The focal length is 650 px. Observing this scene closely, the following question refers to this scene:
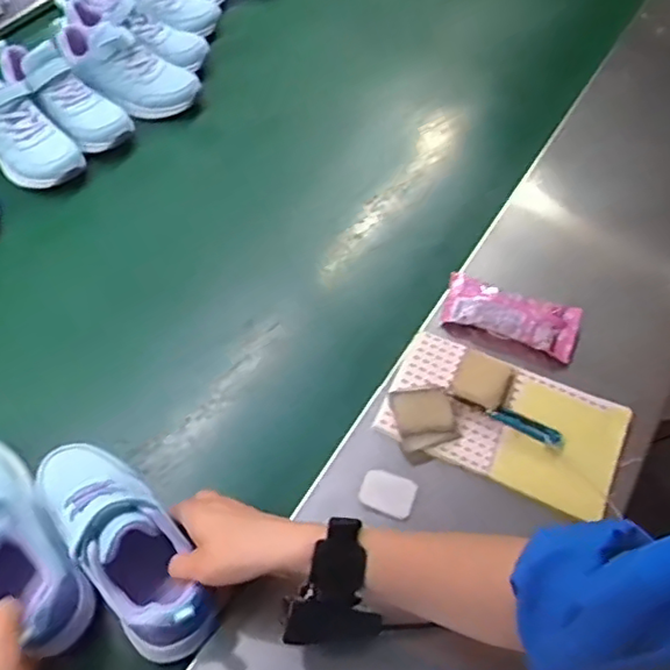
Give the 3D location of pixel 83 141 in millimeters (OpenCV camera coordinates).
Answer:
(-313, -241, 812)

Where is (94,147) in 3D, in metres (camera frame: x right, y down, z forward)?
(-0.299, -0.234, 0.814)

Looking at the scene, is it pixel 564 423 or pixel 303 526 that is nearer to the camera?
pixel 303 526

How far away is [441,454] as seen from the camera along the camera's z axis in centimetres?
59.3

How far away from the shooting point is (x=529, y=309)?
0.659 m

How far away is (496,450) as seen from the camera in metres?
0.591

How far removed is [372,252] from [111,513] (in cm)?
41.2

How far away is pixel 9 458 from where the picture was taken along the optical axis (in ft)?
1.866

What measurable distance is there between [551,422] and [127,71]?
2.229ft

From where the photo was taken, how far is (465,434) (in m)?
0.601

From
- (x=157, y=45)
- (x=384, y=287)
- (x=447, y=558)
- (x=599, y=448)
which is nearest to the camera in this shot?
(x=447, y=558)

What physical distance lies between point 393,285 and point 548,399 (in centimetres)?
22.8

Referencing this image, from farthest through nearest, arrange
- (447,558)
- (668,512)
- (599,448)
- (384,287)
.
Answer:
(668,512) → (384,287) → (599,448) → (447,558)

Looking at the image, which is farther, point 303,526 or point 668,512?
point 668,512

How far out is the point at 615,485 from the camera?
1.882 feet

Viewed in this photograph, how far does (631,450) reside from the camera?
1.954 ft

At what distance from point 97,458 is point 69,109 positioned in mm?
474

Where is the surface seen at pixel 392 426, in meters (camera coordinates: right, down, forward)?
(0.053, 0.084, 0.602)

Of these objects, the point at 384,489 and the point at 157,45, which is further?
the point at 157,45

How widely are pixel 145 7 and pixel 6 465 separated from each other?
66.2 centimetres

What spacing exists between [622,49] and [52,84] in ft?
2.780

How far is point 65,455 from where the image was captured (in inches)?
22.34

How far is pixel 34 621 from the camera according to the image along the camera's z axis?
18.15 inches
